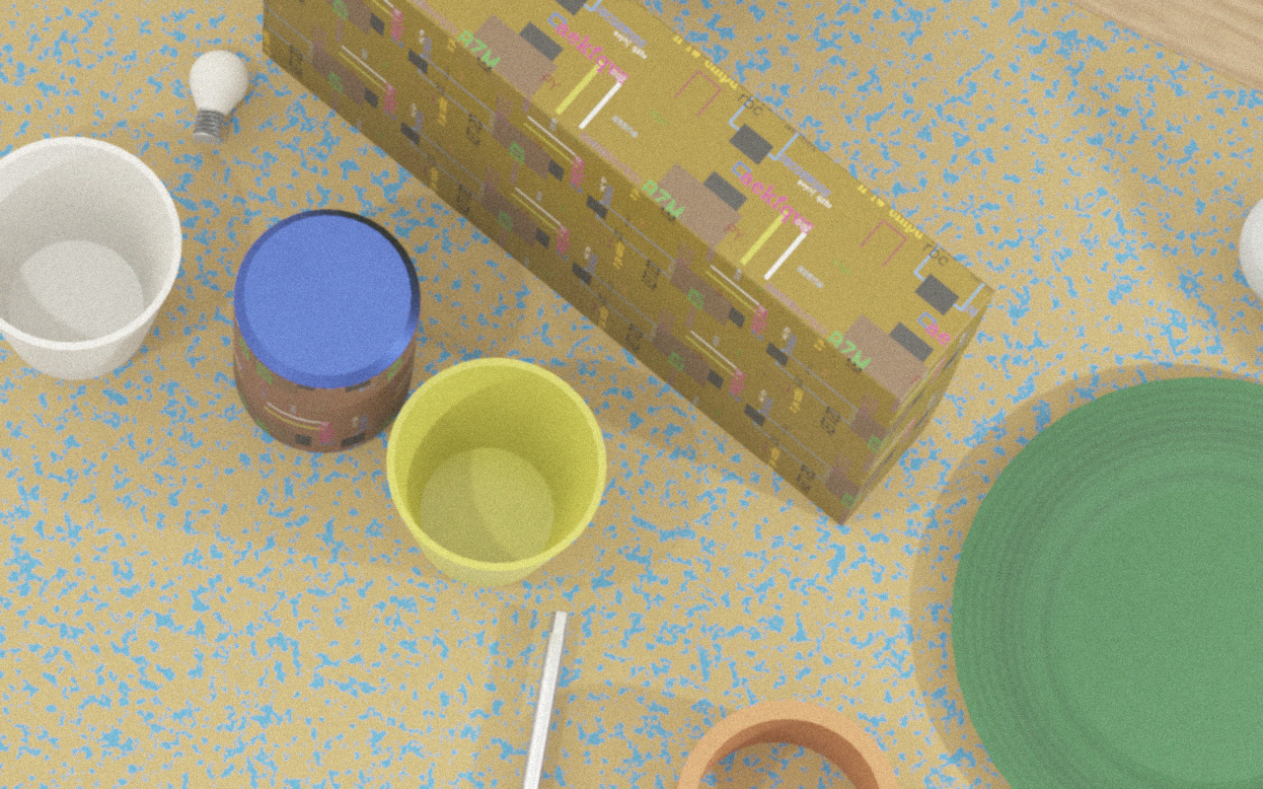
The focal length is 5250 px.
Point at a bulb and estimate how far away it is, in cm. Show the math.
Location: (216, 92)
Opposite edges: (219, 50), (219, 140)
Size in the image = 140 − 50 = 90 px
True size ≈ 3.7 cm
Distance = focal length × true size ÷ size in the image = 5250 × 3.7 ÷ 90 = 215.8 cm
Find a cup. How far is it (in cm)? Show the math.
Location: (495, 468)
Opposite edges: (436, 375), (555, 554)
Size in the image = √((555 − 436)² + (554 − 375)²) = 215 px
True size ≈ 8.8 cm
Distance = focal length × true size ÷ size in the image = 5250 × 8.8 ÷ 215 = 214.9 cm
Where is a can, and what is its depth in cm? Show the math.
Location: (325, 329)
Opposite edges: (234, 329), (417, 332)
Size in the image = √((417 − 234)² + (332 − 329)²) = 183 px
True size ≈ 7.2 cm
Distance = focal length × true size ÷ size in the image = 5250 × 7.2 ÷ 183 = 206.6 cm
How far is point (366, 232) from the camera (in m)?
2.082
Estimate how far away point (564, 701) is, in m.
2.150
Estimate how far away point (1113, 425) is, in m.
2.185
